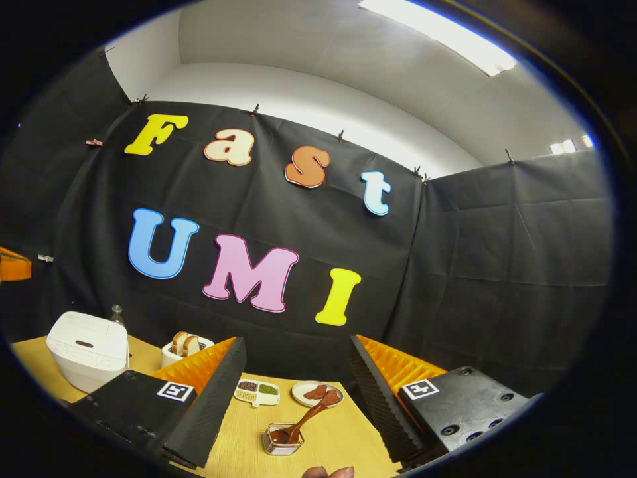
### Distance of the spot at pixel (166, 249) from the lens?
74.0 cm

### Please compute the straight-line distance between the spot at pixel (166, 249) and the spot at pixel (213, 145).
60.8 cm

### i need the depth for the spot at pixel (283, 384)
63.9 cm

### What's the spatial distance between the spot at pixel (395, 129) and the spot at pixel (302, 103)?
101.9 cm

